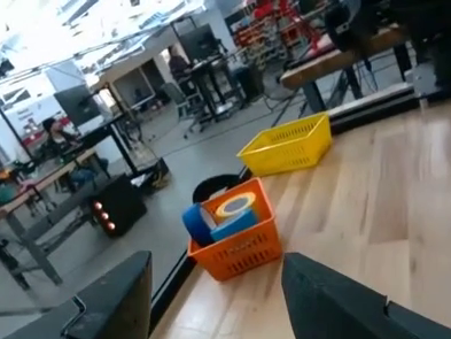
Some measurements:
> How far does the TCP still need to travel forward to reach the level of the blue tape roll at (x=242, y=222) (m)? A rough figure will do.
I'd say 0.31 m.
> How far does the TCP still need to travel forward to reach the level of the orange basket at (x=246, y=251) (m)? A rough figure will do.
I'd say 0.28 m.
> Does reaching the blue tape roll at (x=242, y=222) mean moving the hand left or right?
From what I can see, right.
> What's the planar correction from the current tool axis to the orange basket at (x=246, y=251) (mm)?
Move the gripper 51 mm right and 130 mm down.
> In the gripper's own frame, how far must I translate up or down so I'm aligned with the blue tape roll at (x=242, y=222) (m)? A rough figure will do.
The gripper should go 0.11 m down.
